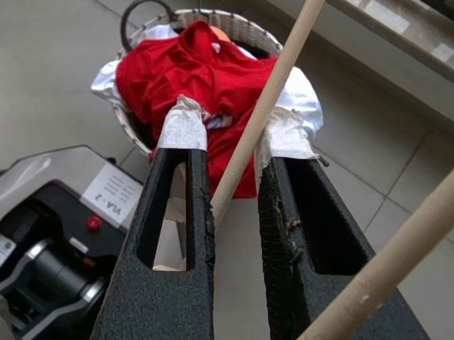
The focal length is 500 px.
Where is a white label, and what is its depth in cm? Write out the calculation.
Location: (112, 193)
Endpoints: (100, 215), (128, 176)
Apparent size = sqrt((128 - 100)^2 + (215 - 176)^2) = 48 px
True size: about 9.6 cm
Distance = focal length * true size / apparent size = 500 * 9.6 / 48 = 100.0 cm
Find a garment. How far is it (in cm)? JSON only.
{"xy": [173, 67], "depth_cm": 95.7}
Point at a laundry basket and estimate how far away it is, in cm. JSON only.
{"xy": [242, 31], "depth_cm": 102.8}
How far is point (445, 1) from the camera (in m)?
1.02
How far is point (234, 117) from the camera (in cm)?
91.9
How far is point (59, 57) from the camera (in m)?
1.36
